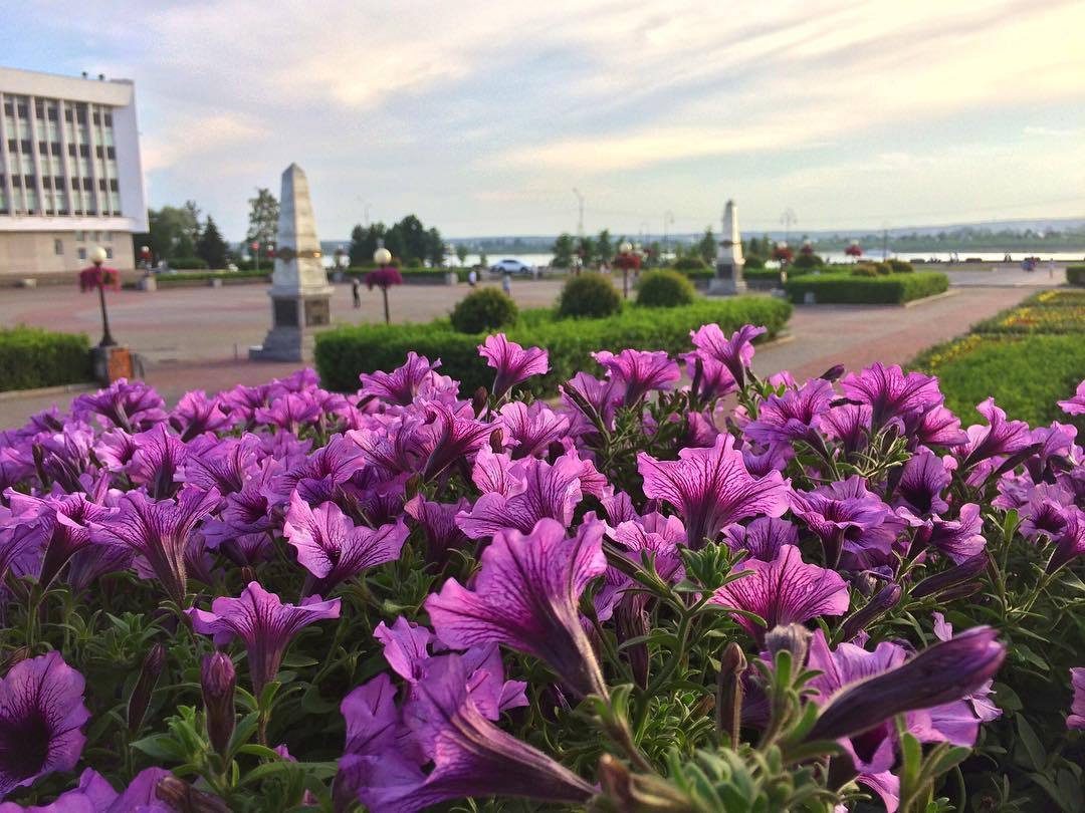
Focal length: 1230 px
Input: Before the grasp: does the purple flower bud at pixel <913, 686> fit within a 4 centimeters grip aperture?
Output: Yes.
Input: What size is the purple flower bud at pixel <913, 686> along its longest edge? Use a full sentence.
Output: Judging from the image, the purple flower bud at pixel <913, 686> is about 7.3 centimeters long.
